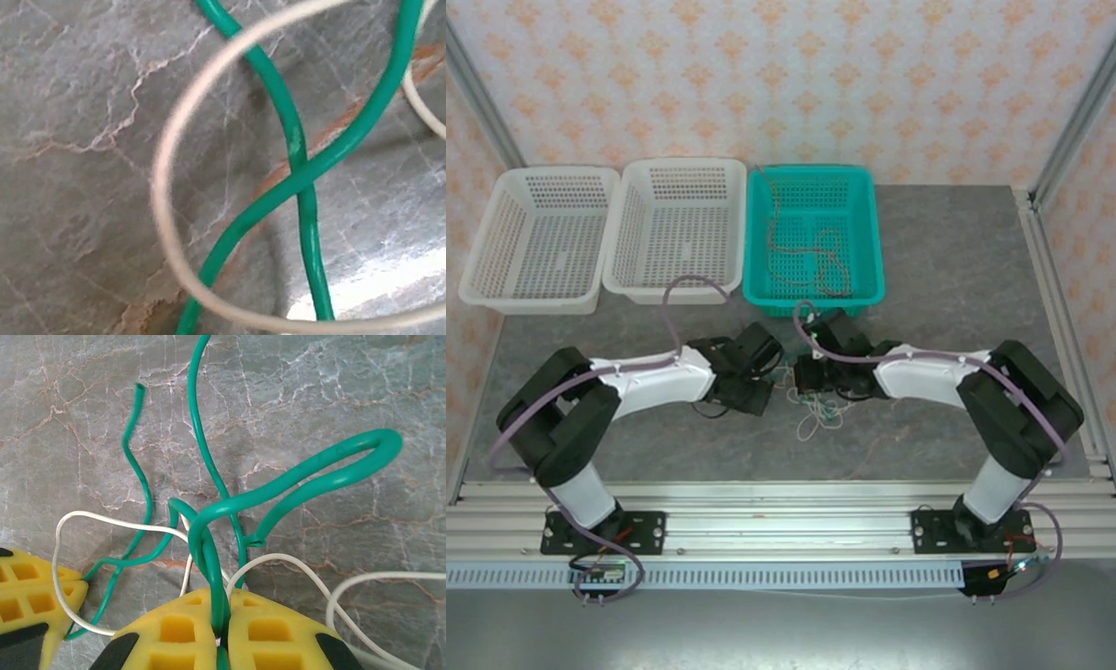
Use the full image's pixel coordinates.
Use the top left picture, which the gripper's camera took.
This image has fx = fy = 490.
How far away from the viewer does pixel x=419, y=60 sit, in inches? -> 3.7 inches.
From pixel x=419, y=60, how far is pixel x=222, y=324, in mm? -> 61 millimetres.
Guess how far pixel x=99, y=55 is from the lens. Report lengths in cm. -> 8.3 centimetres.
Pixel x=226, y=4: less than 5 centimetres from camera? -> No.
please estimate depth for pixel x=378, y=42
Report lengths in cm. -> 9.1 centimetres.
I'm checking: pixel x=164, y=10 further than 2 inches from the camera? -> Yes.
